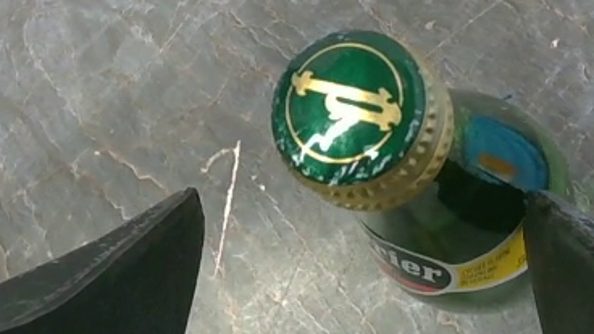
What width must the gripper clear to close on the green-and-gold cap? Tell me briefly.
2.8 centimeters
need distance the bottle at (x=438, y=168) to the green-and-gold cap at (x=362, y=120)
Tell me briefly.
Around 1.7 centimeters, point to point.
